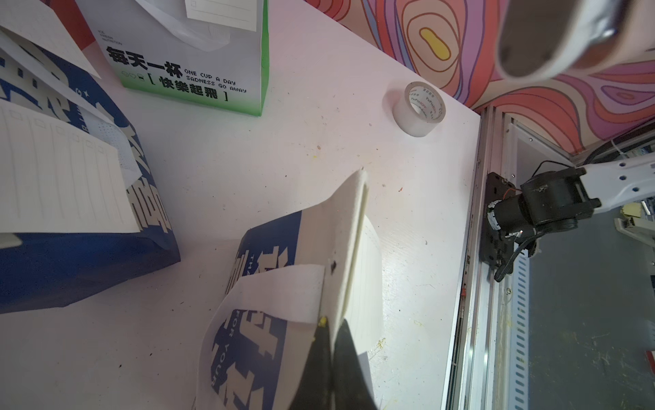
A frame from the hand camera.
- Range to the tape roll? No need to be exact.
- 454mm.
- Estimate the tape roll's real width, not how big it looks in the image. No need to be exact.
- 109mm.
